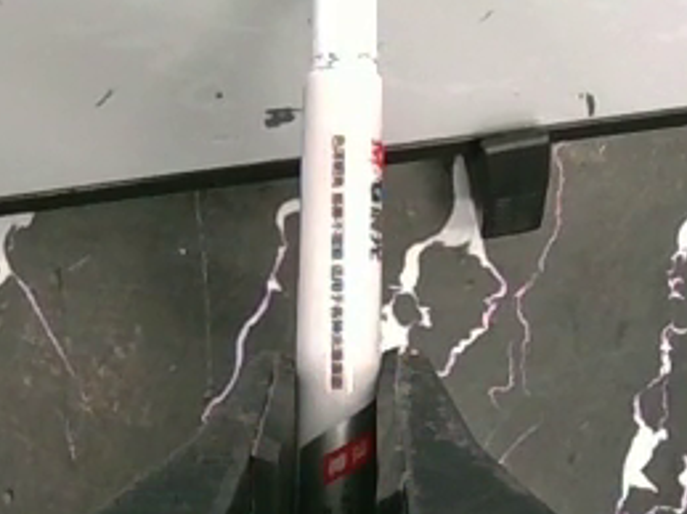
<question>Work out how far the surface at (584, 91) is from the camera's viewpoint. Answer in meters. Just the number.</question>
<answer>0.206</answer>
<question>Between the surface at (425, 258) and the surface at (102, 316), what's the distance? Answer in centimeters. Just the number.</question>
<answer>7.0</answer>
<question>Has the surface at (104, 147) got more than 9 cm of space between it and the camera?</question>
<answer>Yes.</answer>
